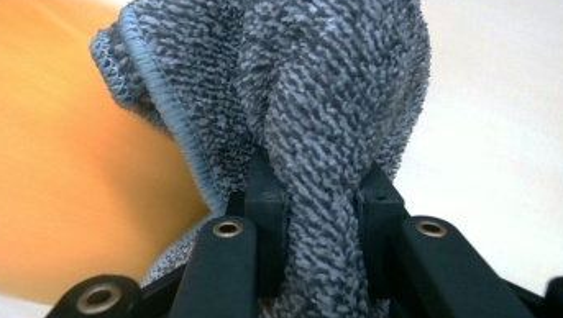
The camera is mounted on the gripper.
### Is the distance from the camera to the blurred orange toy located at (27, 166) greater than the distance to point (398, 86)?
yes

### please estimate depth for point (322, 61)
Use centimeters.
7.4 cm, roughly.

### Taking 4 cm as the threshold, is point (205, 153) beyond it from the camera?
yes

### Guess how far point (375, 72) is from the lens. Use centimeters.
Roughly 7.6 cm from the viewpoint.

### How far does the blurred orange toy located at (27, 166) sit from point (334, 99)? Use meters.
They're about 0.217 m apart.

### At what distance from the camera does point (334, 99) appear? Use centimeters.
Estimated at 7.5 cm.

